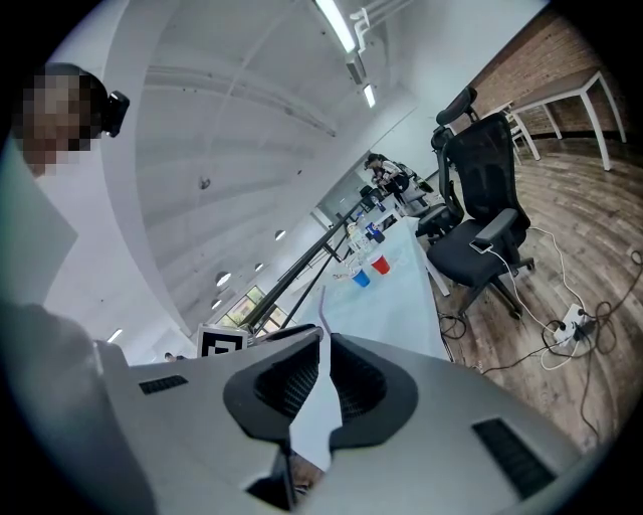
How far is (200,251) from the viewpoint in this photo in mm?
3749

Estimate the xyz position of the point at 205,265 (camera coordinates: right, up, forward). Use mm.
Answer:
(-3909, -234, 4226)

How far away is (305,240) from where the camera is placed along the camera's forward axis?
6113mm

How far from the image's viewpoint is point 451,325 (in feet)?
2.762

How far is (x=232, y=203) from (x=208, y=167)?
1454 mm

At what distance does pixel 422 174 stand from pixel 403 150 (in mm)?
1018

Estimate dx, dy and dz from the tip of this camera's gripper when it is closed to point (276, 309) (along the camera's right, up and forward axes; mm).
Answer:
(-1876, -1965, 5534)

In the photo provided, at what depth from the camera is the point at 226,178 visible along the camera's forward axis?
9.843 feet

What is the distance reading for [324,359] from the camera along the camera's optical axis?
18.48 inches

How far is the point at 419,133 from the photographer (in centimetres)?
352.4

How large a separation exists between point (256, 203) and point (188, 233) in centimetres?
235.2

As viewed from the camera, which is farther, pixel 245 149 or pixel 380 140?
pixel 380 140

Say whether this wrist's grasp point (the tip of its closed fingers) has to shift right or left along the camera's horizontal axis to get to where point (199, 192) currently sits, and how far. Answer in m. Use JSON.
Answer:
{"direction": "left", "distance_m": 2.746}

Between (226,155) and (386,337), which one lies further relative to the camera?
(226,155)

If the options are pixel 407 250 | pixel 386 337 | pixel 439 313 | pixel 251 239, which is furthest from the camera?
pixel 251 239

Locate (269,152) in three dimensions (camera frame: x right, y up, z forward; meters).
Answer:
(-1.457, 2.795, 3.420)

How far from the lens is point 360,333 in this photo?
44.7cm

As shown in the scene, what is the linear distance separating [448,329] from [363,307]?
84.4 centimetres

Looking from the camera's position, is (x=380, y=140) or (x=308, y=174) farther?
(x=308, y=174)

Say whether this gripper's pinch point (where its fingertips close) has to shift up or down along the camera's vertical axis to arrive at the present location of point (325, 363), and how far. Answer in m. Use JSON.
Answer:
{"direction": "down", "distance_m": 0.300}

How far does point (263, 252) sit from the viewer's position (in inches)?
228.97

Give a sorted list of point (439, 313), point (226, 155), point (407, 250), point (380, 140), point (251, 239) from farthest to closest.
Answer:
point (251, 239)
point (380, 140)
point (226, 155)
point (439, 313)
point (407, 250)

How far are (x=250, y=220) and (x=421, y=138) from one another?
21.032ft

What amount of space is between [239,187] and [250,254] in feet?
9.243

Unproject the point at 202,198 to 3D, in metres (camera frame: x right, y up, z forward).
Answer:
(-2.812, 1.362, 2.805)

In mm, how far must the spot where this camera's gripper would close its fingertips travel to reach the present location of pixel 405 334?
319

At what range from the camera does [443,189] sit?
1.086m
